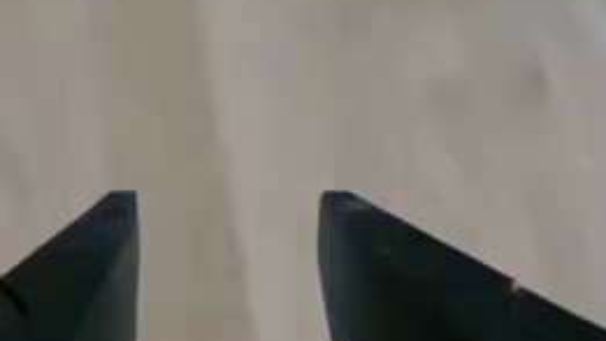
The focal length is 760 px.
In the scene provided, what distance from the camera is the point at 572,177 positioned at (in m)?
0.387

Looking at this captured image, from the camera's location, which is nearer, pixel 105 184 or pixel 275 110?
pixel 105 184

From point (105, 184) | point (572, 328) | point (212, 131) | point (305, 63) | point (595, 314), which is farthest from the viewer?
point (595, 314)

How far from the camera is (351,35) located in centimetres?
34.8

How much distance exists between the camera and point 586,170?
39.6 centimetres

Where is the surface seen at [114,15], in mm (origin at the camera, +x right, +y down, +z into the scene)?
(-73, -60, 281)

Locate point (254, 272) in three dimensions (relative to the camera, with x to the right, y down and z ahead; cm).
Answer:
(-1.8, 3.6, 27.1)

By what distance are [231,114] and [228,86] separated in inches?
0.49

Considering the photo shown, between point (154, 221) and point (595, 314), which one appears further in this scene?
point (595, 314)

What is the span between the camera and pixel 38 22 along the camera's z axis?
261 mm

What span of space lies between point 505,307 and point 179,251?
192 millimetres

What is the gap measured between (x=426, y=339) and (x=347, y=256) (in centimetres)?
2.0

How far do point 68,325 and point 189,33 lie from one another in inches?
9.59

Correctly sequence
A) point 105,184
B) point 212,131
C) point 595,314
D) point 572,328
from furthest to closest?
1. point 595,314
2. point 212,131
3. point 105,184
4. point 572,328

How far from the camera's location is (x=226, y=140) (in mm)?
287

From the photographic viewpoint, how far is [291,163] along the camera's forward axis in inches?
11.79

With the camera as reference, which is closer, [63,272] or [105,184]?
[63,272]

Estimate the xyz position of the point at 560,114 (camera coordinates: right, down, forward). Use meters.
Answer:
(0.125, -0.029, 0.405)

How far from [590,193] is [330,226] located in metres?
0.315

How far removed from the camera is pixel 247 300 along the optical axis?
265 mm

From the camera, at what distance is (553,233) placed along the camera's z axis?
36.3 cm

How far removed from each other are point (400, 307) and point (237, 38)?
24.1 cm

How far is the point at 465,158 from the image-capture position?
35.4 cm
